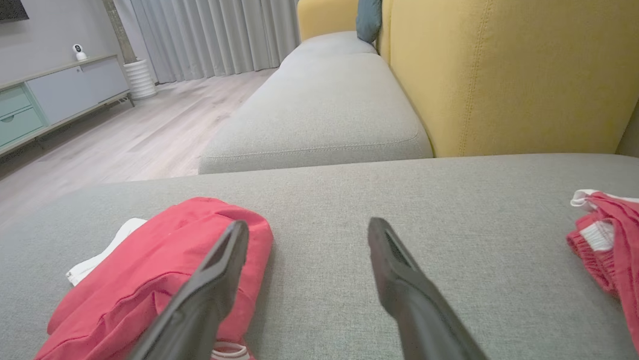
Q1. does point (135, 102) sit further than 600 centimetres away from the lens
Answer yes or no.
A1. no

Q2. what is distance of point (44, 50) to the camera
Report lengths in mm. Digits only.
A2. 2415

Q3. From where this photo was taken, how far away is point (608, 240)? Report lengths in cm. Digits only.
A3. 21.9

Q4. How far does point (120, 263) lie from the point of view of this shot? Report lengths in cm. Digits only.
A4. 24.3

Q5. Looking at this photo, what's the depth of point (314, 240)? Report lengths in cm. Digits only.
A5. 32.3

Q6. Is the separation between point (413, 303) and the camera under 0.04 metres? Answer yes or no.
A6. no

